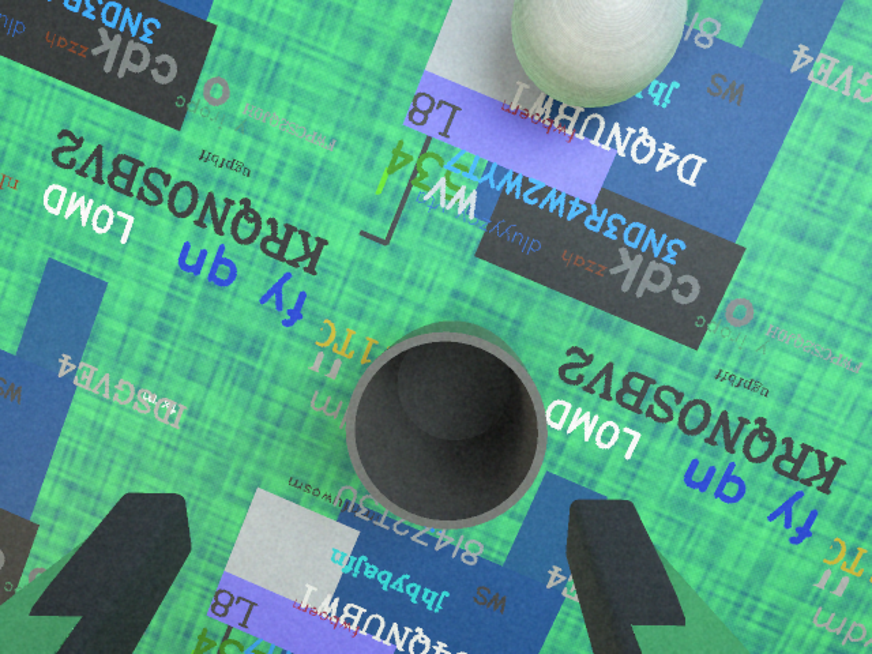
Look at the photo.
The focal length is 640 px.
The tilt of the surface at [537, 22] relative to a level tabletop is 52 degrees.
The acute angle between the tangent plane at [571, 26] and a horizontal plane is 36 degrees.
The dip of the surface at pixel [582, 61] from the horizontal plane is 50 degrees.
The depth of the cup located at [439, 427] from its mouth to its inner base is 83 mm.
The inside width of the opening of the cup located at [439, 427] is 62 mm.
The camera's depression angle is 83 degrees.
